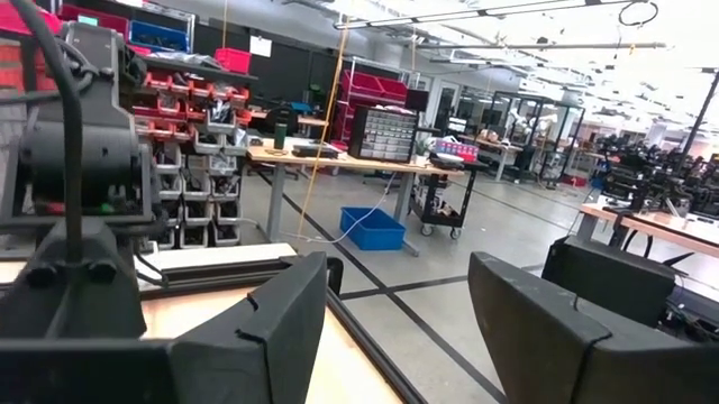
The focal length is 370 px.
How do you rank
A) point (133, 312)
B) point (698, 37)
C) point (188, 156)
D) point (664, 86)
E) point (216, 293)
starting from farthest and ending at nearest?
point (664, 86) > point (698, 37) > point (188, 156) > point (216, 293) > point (133, 312)

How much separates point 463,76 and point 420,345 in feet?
15.73

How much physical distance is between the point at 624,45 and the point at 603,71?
1.509 ft

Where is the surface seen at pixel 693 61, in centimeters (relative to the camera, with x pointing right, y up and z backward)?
(426.4, 182.8, -460.9)

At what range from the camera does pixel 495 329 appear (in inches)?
3.45

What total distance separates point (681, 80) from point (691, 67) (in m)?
0.16

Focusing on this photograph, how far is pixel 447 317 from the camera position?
7.517 feet

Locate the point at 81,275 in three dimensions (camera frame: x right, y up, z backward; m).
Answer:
(-0.145, -0.037, -0.186)

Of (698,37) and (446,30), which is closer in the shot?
(698,37)

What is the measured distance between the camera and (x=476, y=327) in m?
2.23

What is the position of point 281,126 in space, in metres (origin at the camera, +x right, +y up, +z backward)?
(-0.567, 0.545, -2.554)

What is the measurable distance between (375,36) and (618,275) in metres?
4.87

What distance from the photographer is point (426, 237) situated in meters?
3.58

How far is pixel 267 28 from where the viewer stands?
502.1 cm

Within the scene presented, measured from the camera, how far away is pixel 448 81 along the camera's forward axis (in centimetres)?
568.6

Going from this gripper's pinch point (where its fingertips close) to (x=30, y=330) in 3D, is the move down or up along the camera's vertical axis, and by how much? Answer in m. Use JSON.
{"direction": "down", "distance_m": 0.043}

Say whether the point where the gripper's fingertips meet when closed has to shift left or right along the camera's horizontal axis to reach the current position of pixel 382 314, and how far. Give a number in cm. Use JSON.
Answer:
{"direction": "right", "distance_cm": 11.6}

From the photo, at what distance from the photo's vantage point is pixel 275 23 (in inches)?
198.66

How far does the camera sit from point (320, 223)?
3.47 metres

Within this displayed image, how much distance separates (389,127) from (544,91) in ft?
13.17

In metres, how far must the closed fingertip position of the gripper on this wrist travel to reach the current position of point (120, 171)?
0.23

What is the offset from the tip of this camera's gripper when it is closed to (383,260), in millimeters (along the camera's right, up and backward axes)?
(166, -446, -2812)

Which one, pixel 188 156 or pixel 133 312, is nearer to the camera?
pixel 133 312

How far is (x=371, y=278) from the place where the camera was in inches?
102.56

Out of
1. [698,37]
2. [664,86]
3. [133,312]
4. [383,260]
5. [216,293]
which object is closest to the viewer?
[133,312]

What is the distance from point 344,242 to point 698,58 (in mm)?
5119
